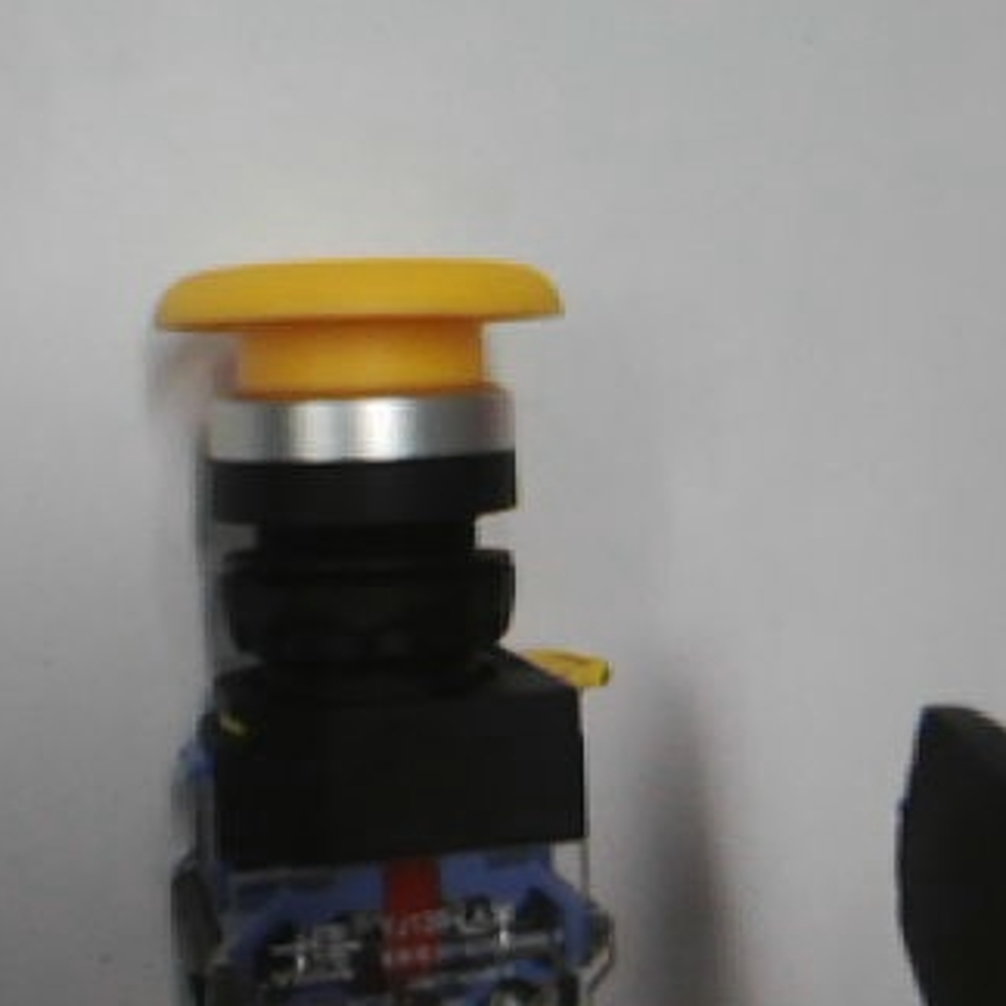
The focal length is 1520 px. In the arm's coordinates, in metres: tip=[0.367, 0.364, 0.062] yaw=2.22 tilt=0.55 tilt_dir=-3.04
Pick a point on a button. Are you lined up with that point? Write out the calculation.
Button: at (380, 746)
Spot straight below the gripper: (418, 833)
Offset right in the picture ≈ -0.002 m
Offset up in the picture ≈ 0.007 m
Picture right, in the arm's axes = (cos(yaw), sin(yaw)) = (cos(2.22), sin(2.22)) = (-0.605, 0.797)
Picture up, in the arm's axes = (-sin(yaw), cos(yaw)) = (-0.797, -0.605)
Move = offset right × picture right + offset up × picture up = -0.002 × (-0.605, 0.797) + 0.007 × (-0.797, -0.605) = (-0.004, -0.006) m
New position = tip + move = (0.367, 0.364) + (-0.004, -0.006) = (0.363, 0.358) m
Distance to move = √((-0.004)² + (-0.006)²) = 0.007 m
Lined up (within 0.02 m)? 0.007 < 0.02, so yes
